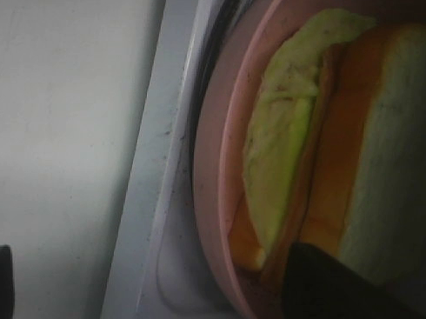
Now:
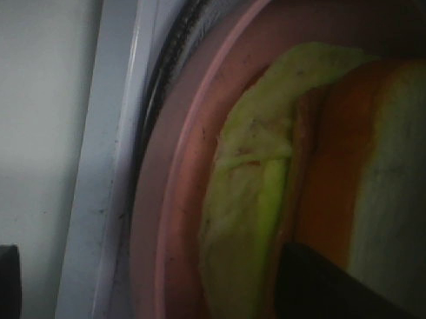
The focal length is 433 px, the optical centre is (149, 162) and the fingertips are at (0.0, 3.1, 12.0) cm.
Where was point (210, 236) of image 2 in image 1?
[252, 152]
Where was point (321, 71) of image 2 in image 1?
[342, 32]
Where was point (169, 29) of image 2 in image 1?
out of view
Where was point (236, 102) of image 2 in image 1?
[277, 50]
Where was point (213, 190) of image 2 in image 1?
[256, 116]
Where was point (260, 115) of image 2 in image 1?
[295, 61]
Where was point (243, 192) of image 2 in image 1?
[279, 121]
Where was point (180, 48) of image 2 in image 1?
[235, 7]
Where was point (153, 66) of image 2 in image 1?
[213, 22]
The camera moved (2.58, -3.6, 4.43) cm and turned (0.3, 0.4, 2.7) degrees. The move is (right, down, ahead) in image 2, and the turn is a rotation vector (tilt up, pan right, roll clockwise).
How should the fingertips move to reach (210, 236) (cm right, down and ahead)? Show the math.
In image 1: (252, 152)
Lens distortion: small
Without the rotation = (252, 152) rotated by (-0.3, -0.4, -2.7) degrees = (248, 150)
Parallax in y = 150 - 236 = -86 px
Pixels from centre = 150 - 162 = -12 px
Depth = (focal length · move down - pixels from centre · move ahead) / parallax = (433 · (-3.6) - (-12) · 4.43) / (-86) = (-1558.8 - (-53.16)) / (-86) = -1505.64 / (-86) = 17.5 cm
Right of the camera = (x - centre x) · depth / focal length = (210 - 149) · 17.5 / 433 = 2.5 cm
Down from the camera = (y - centre y) · depth / focal length = (236 - 162) · 17.5 / 433 = 3.0 cm
From the fingertips = (right, down, depth) - fingertips = (2.5, 3.0, 17.5) - (0.0, 3.1, 12.0) = (2.5, -0.1, 5.5) cm
Between the fingers? no
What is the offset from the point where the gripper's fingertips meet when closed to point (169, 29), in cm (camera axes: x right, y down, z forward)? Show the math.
In image 1: out of view, so can't triangulate
Estimated depth ≈ 17.4 cm
Right of the camera = (x - centre x) · depth / focal length = (169 - 149) · 17.4 / 433 = 0.8 cm
Down from the camera = (y - centre y) · depth / focal length = (29 - 162) · 17.4 / 433 = -5.3 cm
From the fingertips = (right, down, depth) - fingertips = (0.8, -5.3, 17.4) - (0.0, 3.1, 12.0) = (0.8, -8.4, 5.4) cm
Between the fingers? no
